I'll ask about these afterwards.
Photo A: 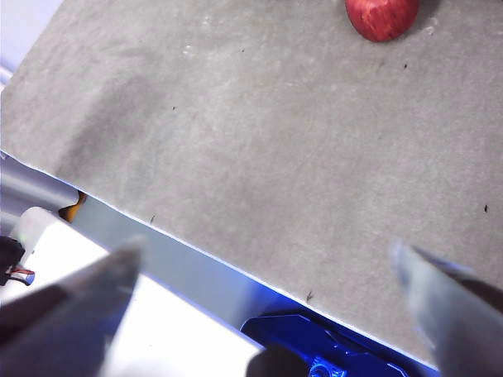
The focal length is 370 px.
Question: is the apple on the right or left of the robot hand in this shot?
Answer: right

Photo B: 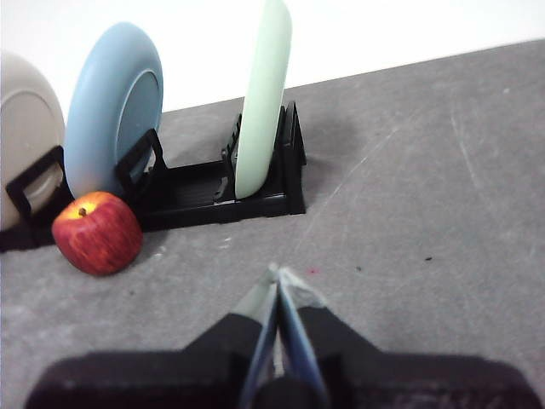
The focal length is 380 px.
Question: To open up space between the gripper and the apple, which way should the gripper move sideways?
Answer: right

